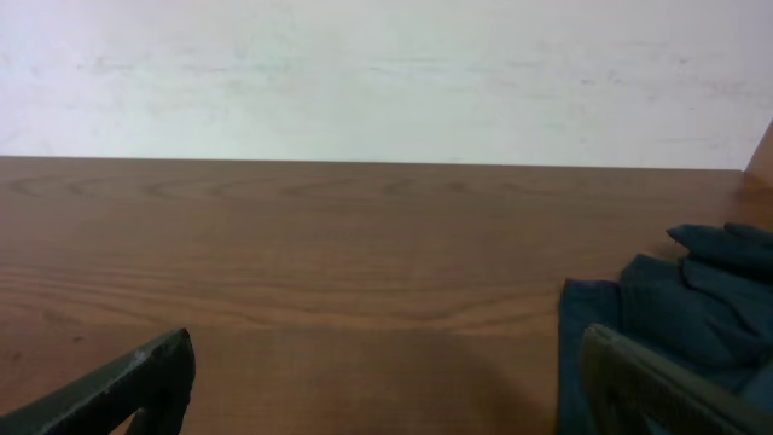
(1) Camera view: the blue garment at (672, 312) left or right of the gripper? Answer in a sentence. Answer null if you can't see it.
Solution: For the blue garment at (672, 312), it's right.
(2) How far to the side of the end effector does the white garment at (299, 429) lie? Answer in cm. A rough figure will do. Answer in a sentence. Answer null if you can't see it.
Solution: null
